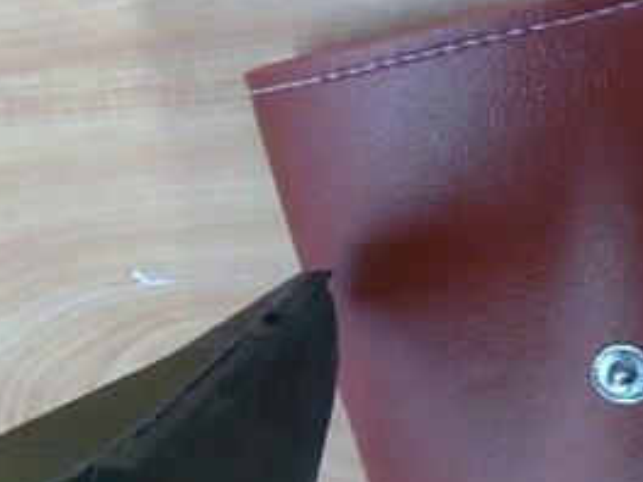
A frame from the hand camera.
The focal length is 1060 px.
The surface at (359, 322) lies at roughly 15 centimeters from the camera.
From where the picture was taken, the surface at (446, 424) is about 15 centimeters away.
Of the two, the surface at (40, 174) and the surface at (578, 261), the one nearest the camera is the surface at (578, 261).
